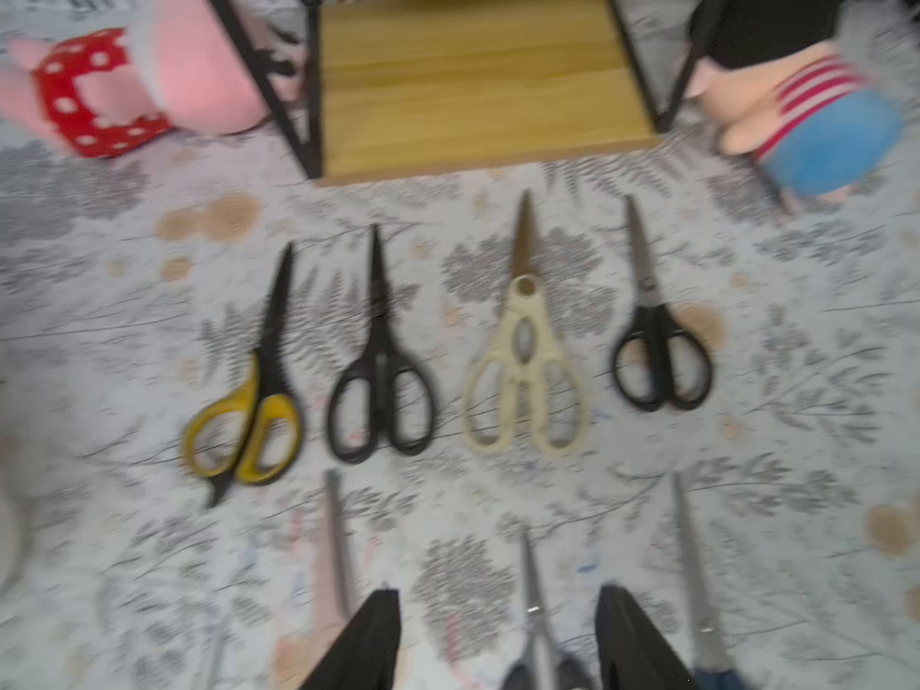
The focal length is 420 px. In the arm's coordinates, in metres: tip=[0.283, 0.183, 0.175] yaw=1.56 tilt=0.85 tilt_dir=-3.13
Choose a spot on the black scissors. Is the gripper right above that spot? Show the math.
Black scissors: at (381, 363)
Spot straight below the gripper: (506, 577)
Gap right in the image: about -0.085 m
Gap up in the image: about 0.124 m
Image right, in the arm's axes = (cos(yaw), sin(yaw)) = (cos(1.56), sin(1.56)) = (0.011, 1.000)
Image up, in the arm's axes = (-sin(yaw), cos(yaw)) = (-1.000, 0.011)
Move = gap right * image right + gap up * image up = -0.085 * (0.011, 1.000) + 0.124 * (-1.000, 0.011) = (-0.125, -0.084) m
New position = tip + move = (0.283, 0.183) + (-0.125, -0.084) = (0.158, 0.099) m
Distance to move = sqrt((-0.125)^2 + (-0.084)^2) = 0.151 m
Lined up (within 0.02 m)? 0.151 >= 0.02, so no
